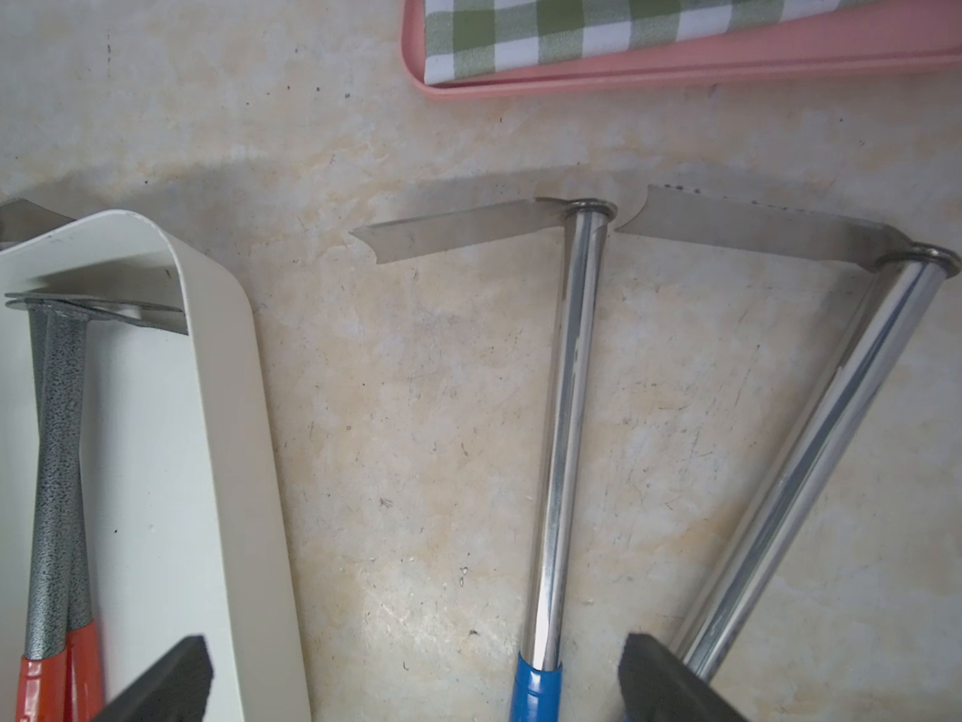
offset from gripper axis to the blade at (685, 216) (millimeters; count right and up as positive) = 144, 66
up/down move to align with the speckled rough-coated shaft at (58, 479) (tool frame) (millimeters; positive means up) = -95
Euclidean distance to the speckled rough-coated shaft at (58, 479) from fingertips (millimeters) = 327
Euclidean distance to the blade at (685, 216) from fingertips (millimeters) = 245
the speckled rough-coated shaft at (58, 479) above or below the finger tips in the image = above
